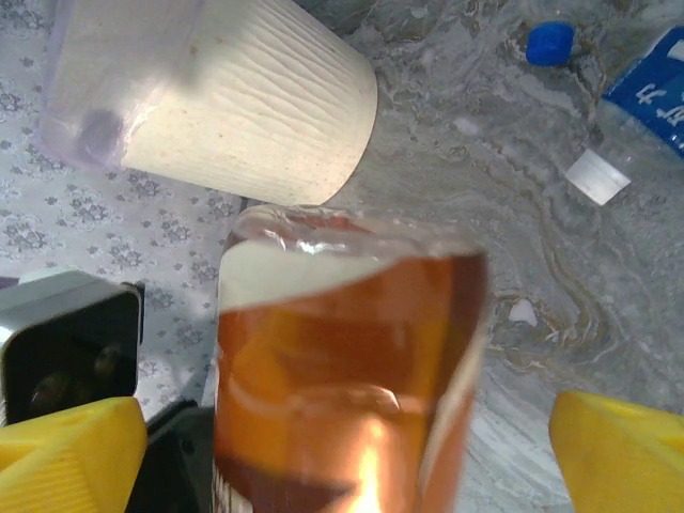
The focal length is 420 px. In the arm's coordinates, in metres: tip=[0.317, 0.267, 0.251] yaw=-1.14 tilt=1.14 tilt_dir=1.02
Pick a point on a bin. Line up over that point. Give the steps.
Bin: at (257, 102)
Spot straight below the gripper: (672, 423)
Offset right in the picture ≈ -0.202 m
Offset up in the picture ≈ 0.289 m
Picture right, in the arm's axes = (cos(yaw), sin(yaw)) = (cos(-1.14), sin(-1.14)) = (0.418, -0.909)
Picture up, in the arm's axes = (-sin(yaw), cos(yaw)) = (0.909, 0.418)
Move = offset right · picture right + offset up · picture up = -0.202 · (0.418, -0.909) + 0.289 · (0.909, 0.418) = (0.178, 0.304) m
New position = tip + move = (0.317, 0.267) + (0.178, 0.304) = (0.495, 0.571) m
Length of the move = √(0.178² + 0.304²) = 0.352 m
Lined up before the move (within 0.02 m)? 0.352 ≥ 0.02, so no
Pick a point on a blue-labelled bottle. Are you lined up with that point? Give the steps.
Blue-labelled bottle: at (652, 86)
Spot straight below the gripper: (672, 423)
Offset right in the picture ≈ 0.057 m (as if seen from straight overhead; perspective puts the point's pixel left of the landing spot)
Offset up in the picture ≈ 0.157 m
Picture right, in the arm's axes = (cos(yaw), sin(yaw)) = (cos(-1.14), sin(-1.14)) = (0.418, -0.909)
Picture up, in the arm's axes = (-sin(yaw), cos(yaw)) = (0.909, 0.418)
Move = offset right · picture right + offset up · picture up = 0.057 · (0.418, -0.909) + 0.157 · (0.909, 0.418) = (0.167, 0.014) m
New position = tip + move = (0.317, 0.267) + (0.167, 0.014) = (0.484, 0.281) m
Length of the move = √(0.167² + 0.014²) = 0.168 m
Lined up (within 0.02 m)? 0.168 ≥ 0.02, so no
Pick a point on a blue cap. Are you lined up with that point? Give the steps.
Blue cap: at (550, 43)
Spot straight below the gripper: (672, 423)
Offset right in the picture ≈ 0.012 m (as if seen from straight overhead; perspective puts the point's pixel left of the landing spot)
Offset up in the picture ≈ 0.250 m
Picture right, in the arm's axes = (cos(yaw), sin(yaw)) = (cos(-1.14), sin(-1.14)) = (0.418, -0.909)
Picture up, in the arm's axes = (-sin(yaw), cos(yaw)) = (0.909, 0.418)
Move = offset right · picture right + offset up · picture up = 0.012 · (0.418, -0.909) + 0.250 · (0.909, 0.418) = (0.232, 0.094) m
New position = tip + move = (0.317, 0.267) + (0.232, 0.094) = (0.549, 0.361) m
Length of the move = √(0.232² + 0.094²) = 0.250 m
Lined up (within 0.02 m)? 0.250 ≥ 0.02, so no
